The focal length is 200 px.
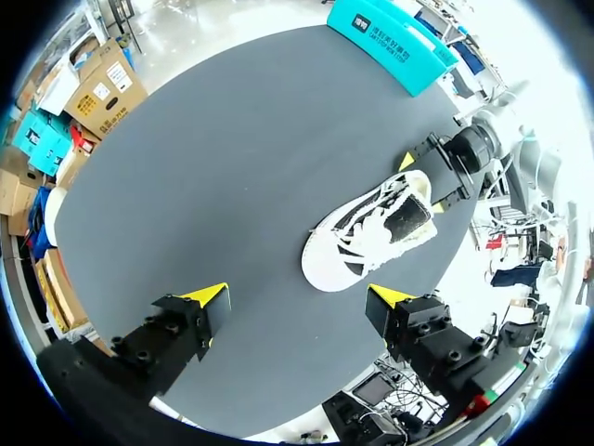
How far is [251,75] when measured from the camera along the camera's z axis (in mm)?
296

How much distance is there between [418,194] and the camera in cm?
20.9

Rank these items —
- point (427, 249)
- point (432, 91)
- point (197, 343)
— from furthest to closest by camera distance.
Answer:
point (432, 91) → point (427, 249) → point (197, 343)

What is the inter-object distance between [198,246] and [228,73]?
1.064ft

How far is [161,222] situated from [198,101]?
0.718 feet

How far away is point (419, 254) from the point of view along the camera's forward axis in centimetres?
32.6

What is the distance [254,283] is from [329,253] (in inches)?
4.54

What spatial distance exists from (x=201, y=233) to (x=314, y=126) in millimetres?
247

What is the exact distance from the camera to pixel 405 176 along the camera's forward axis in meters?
0.271

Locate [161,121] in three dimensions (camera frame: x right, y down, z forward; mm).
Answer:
(-247, -175, 256)

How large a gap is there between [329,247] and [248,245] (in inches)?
4.45

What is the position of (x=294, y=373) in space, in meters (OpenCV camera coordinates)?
(-0.007, 0.268, 0.260)

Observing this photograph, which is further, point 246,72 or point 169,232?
point 246,72

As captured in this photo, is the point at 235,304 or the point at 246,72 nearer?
the point at 235,304

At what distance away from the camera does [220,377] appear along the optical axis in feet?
0.768

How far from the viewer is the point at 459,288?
1313 mm

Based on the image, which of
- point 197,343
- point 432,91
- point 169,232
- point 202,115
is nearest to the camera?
point 197,343

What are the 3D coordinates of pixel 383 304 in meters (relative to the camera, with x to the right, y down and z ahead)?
(0.043, 0.043, 0.086)

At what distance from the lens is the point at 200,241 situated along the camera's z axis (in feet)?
0.838

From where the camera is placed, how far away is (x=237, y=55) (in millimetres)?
296

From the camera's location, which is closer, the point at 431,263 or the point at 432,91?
the point at 431,263

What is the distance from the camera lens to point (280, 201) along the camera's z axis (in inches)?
11.17

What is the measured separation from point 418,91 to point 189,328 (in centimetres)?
58.5
